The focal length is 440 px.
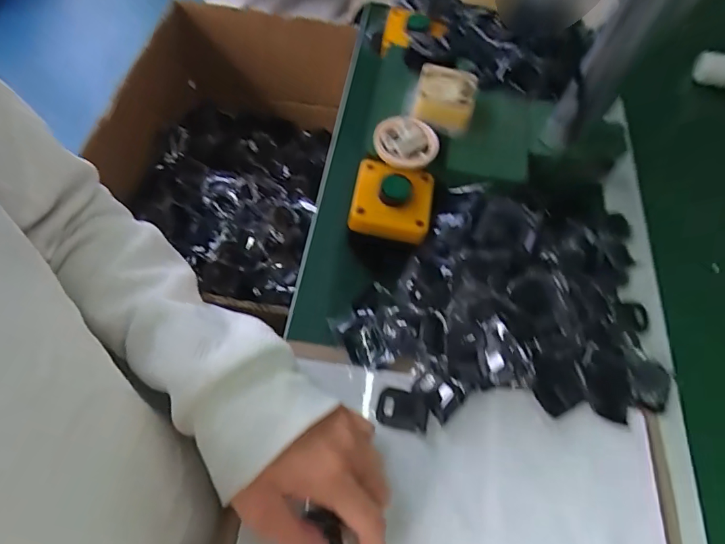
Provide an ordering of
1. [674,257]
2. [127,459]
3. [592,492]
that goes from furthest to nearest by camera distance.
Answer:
1. [674,257]
2. [592,492]
3. [127,459]

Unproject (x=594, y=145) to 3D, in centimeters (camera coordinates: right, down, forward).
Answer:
(21.8, -11.9, 41.1)

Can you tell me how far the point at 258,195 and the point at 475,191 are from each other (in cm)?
31.1

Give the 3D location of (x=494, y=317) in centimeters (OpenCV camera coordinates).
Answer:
(10.3, 3.6, 34.1)

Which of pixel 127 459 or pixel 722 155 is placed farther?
pixel 722 155

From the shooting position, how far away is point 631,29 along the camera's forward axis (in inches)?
12.96

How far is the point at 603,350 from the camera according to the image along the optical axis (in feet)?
1.23

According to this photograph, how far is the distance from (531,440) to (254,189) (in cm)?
45.5

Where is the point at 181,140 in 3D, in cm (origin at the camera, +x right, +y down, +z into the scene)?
(-27.0, -19.5, 65.1)

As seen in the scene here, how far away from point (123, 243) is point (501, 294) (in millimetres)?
293

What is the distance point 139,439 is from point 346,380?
0.15 metres

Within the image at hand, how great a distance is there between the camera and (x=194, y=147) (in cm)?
66.4

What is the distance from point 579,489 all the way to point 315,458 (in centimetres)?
20.2

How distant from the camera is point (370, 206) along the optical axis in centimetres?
38.0

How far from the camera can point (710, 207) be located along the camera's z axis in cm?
66.1

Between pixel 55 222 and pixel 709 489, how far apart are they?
622 mm

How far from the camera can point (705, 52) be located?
54.7 centimetres

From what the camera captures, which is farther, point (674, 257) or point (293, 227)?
point (674, 257)

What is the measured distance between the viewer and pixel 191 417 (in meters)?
0.26

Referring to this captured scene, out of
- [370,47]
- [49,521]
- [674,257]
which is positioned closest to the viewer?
[49,521]

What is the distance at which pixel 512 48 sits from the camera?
0.47 metres

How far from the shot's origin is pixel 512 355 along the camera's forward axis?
33.5 cm

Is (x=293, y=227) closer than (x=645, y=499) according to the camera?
No
